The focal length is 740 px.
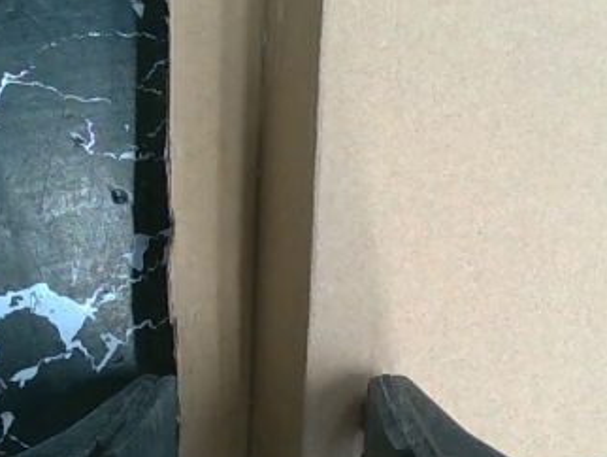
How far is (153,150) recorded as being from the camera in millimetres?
162

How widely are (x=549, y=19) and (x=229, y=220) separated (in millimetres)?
84

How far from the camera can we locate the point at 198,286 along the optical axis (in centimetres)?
15.3

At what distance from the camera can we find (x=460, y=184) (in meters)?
0.158

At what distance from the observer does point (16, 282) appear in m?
0.148

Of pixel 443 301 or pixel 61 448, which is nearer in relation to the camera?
pixel 61 448

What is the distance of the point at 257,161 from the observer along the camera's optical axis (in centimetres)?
16.0

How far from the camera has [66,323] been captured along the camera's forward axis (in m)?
0.152

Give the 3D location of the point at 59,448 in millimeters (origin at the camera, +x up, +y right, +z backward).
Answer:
(-30, -33, -98)

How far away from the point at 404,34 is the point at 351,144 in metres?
0.026

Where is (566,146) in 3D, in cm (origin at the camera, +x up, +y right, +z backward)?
(1.8, 6.0, -17.1)

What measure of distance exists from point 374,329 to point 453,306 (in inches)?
0.79

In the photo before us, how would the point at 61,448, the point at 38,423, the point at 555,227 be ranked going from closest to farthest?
the point at 61,448 < the point at 38,423 < the point at 555,227

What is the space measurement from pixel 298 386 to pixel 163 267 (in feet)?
0.136

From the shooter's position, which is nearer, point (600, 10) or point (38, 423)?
point (38, 423)

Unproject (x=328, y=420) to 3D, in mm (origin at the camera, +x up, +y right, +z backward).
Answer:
(-38, 5, -143)

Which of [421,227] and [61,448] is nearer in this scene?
[61,448]

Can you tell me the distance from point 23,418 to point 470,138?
0.109 metres

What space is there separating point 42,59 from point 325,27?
57 millimetres

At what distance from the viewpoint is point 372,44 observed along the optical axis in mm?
150

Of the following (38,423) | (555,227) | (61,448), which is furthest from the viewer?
(555,227)

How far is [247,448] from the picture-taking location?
15.5 centimetres

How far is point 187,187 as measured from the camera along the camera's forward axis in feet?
0.506
